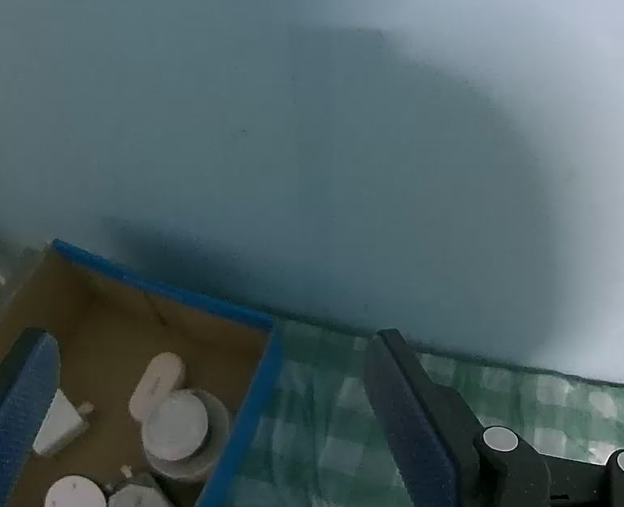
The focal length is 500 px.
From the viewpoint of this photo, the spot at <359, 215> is 36cm away.
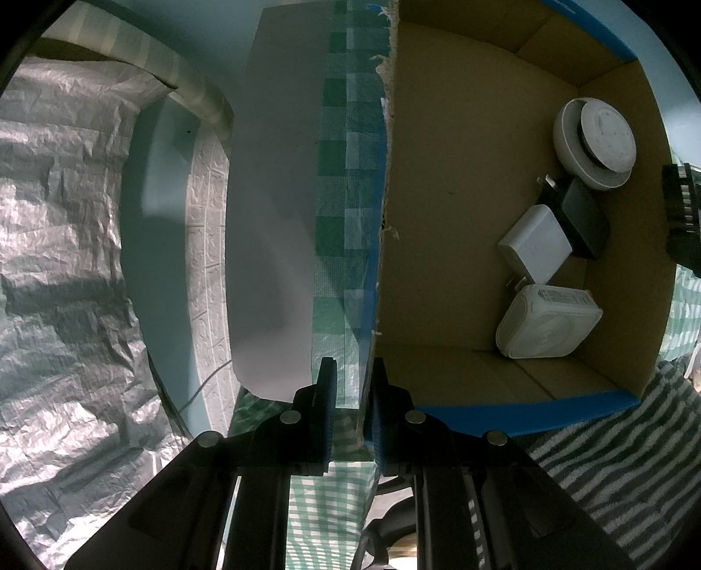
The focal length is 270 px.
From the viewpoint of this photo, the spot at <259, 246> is 19cm away.
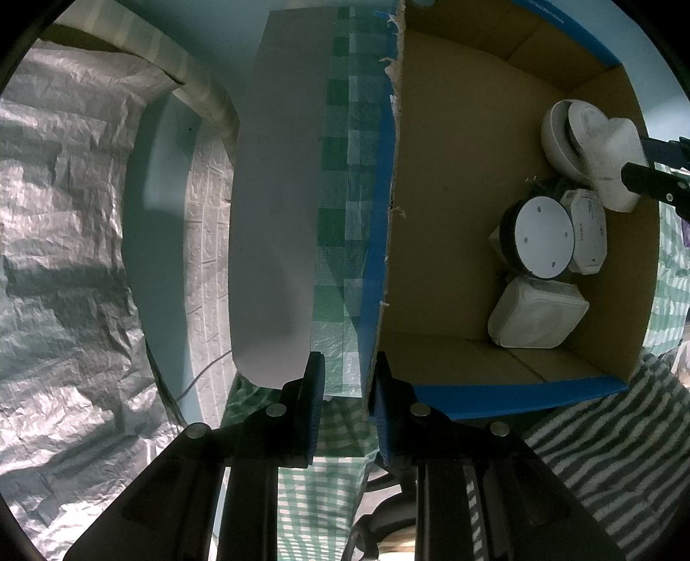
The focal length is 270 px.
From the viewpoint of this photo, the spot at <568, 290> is 15cm away.
